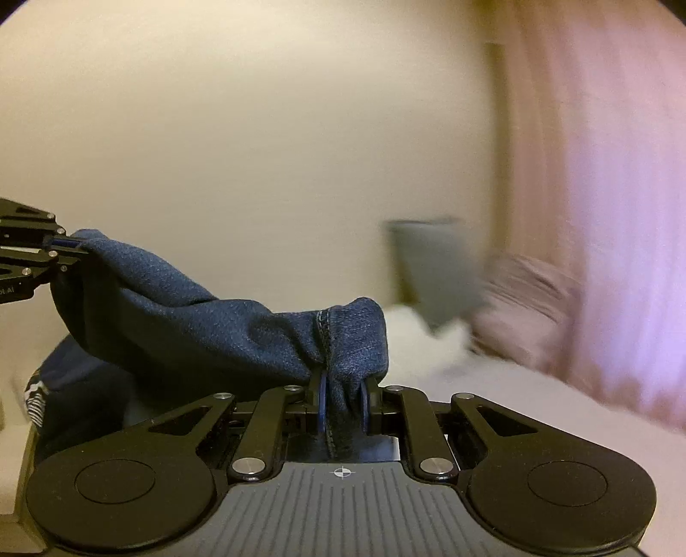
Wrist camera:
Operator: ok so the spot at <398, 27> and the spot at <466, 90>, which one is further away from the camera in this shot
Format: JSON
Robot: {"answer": "spot at <466, 90>"}
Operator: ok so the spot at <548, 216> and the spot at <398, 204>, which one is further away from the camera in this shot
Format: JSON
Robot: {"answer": "spot at <548, 216>"}
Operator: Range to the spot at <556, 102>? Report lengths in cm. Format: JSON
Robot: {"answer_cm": 92.5}
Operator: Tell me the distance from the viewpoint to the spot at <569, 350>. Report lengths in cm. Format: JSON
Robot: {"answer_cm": 103.2}
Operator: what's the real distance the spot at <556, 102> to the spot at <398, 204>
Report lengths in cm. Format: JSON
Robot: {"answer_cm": 93.3}
